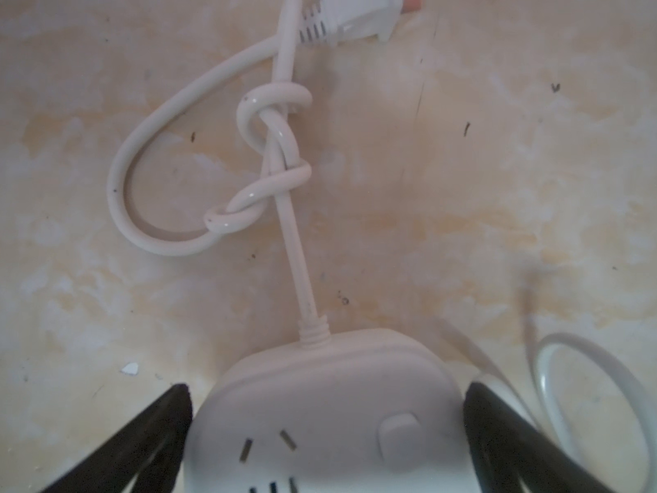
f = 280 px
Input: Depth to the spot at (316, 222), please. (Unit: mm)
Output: Roughly 128mm from the viewpoint.
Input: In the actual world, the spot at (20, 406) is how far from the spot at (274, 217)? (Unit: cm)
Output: Just about 13.9cm.
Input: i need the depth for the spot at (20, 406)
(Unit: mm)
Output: The camera is 124mm from the spot at (20, 406).
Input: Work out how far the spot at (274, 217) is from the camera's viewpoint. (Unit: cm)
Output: Somewhere near 12.8cm.
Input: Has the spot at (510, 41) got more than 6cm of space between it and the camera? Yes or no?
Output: yes
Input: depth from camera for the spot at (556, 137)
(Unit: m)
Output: 0.131m or so.
